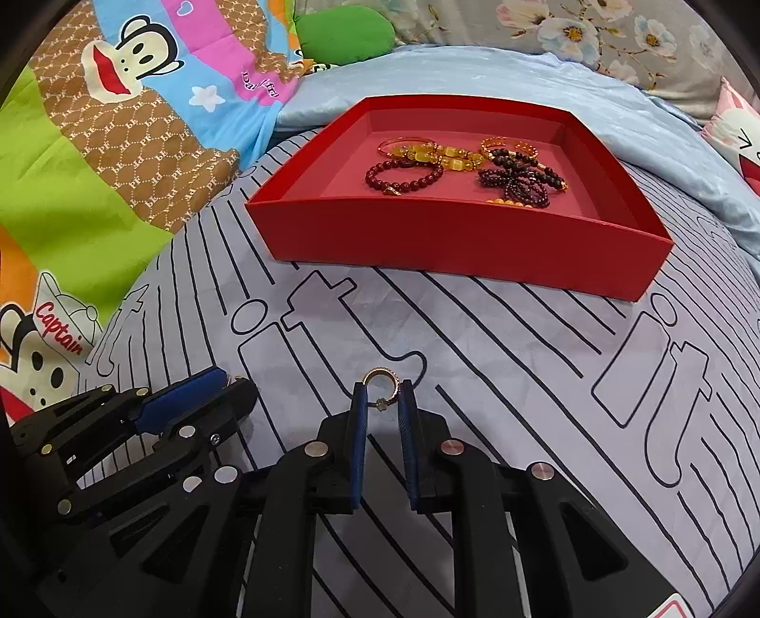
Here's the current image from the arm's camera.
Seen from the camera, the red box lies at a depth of 105 mm.
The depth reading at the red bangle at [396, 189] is 213 mm.
